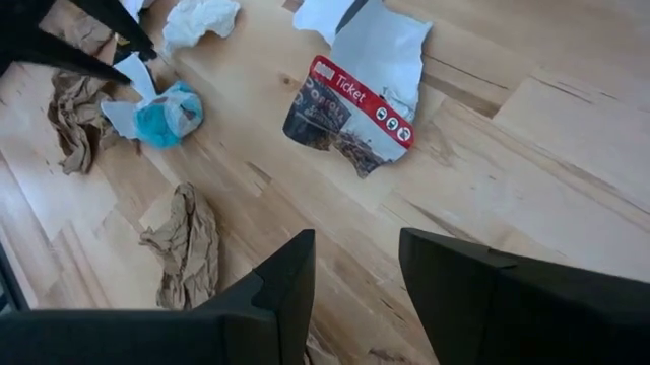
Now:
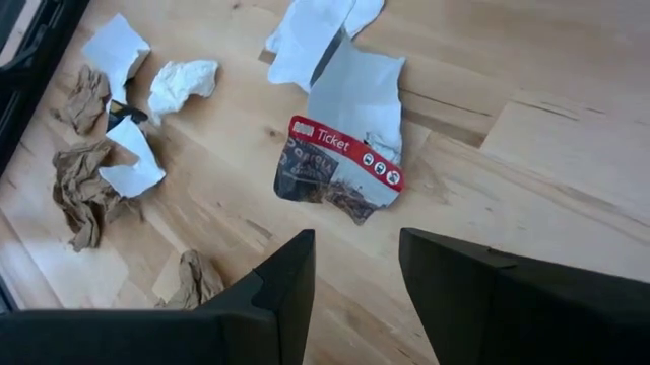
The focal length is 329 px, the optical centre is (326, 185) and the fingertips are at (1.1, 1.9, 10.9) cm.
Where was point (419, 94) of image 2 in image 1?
[441, 60]
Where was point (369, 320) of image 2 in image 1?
[357, 270]
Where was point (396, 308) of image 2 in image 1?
[386, 262]
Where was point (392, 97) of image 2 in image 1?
[414, 58]
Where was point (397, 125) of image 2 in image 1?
[416, 84]
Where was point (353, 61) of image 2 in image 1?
[381, 18]
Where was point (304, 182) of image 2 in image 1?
[315, 126]
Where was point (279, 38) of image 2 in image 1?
out of view
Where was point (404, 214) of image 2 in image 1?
[408, 172]
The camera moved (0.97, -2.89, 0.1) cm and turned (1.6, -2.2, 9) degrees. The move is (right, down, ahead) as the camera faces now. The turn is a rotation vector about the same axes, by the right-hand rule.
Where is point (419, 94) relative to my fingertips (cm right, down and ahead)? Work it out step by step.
In image 1: (441, 60)
Lens distortion: small
Without the rotation = (441, 60) rotated by (-1.6, 2.2, -9) degrees = (434, 51)
Disparity in y = 51 - 94 = -43 px
Pixels from centre = 51 - 185 = -134 px
Depth = (focal length · move down - pixels from centre · move ahead) / disparity = (329 · (-2.89) - (-134) · 0.1) / (-43) = (-950.81 - (-13.4)) / (-43) = -937.41 / (-43) = 21.8 cm
Right of the camera = (x - centre x) · depth / focal length = (419 - 326) · 21.8 / 329 = 6.2 cm
Down from the camera = (y - centre y) · depth / focal length = (94 - 185) · 21.8 / 329 = -6.0 cm
Offset = (right, down, depth) - fingertips = (6.2, -6.0, 21.8) - (1.1, 1.9, 10.9) = (5.1, -7.9, 10.9) cm
Between the fingers? no
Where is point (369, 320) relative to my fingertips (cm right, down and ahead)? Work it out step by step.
In image 1: (357, 270)
Lens distortion: small
Without the rotation = (357, 270) rotated by (-1.6, 2.2, -9) degrees = (384, 273)
Disparity in y = 273 - 320 = -47 px
Pixels from centre = 273 - 185 = 88 px
Depth = (focal length · move down - pixels from centre · move ahead) / disparity = (329 · (-2.89) - 88 · 0.1) / (-47) = (-950.81 - 8.8) / (-47) = -959.61 / (-47) = 20.4 cm
Right of the camera = (x - centre x) · depth / focal length = (369 - 326) · 20.4 / 329 = 2.7 cm
Down from the camera = (y - centre y) · depth / focal length = (320 - 185) · 20.4 / 329 = 8.4 cm
Offset = (right, down, depth) - fingertips = (2.7, 8.4, 20.4) - (1.1, 1.9, 10.9) = (1.6, 6.5, 9.5) cm
Between the fingers? no
